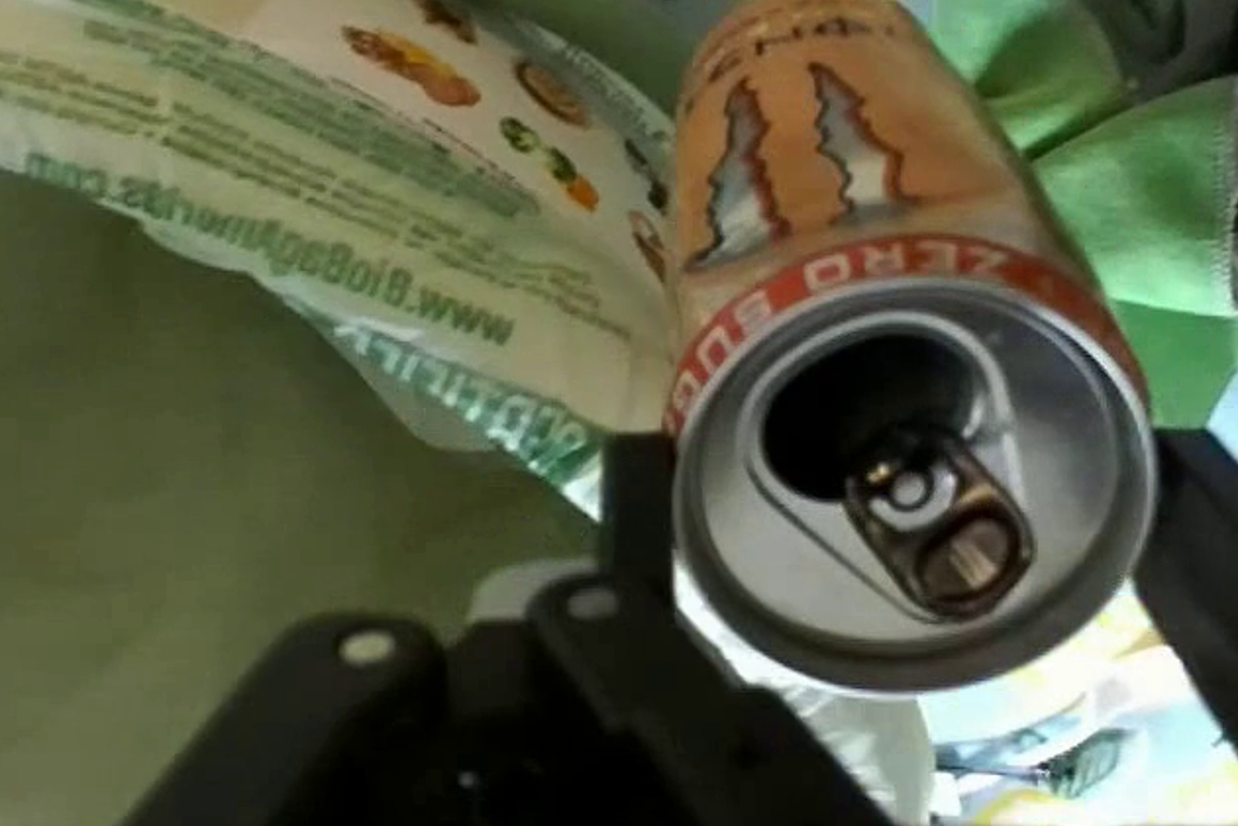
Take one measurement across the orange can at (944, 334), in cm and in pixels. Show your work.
Real size ≈ 4.8 cm
Edges: (681, 350), (1118, 324)
Size in pixels = √((1118 − 681)² + (350 − 324)²) = 438 px
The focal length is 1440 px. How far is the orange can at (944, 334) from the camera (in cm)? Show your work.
Depth = focal length × real size ÷ size in pixels = 1440 × 4.8 ÷ 438 = 15.8 cm
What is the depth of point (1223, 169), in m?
0.373
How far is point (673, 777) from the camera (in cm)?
9.3
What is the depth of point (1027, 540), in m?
0.157
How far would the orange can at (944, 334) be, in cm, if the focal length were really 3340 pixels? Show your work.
Depth = focal length × real size ÷ size in pixels = 3340 × 4.8 ÷ 438 = 36.6 cm
